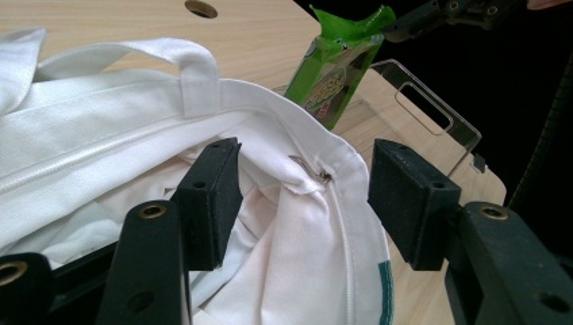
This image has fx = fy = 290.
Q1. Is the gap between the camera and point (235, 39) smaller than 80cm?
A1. Yes.

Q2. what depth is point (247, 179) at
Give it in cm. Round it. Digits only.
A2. 24

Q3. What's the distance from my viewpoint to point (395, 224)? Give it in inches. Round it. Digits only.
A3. 4

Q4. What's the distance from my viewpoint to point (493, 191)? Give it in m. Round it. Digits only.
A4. 0.46

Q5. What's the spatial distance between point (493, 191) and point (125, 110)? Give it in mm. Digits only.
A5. 512

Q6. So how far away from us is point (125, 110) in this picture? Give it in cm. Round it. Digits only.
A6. 17

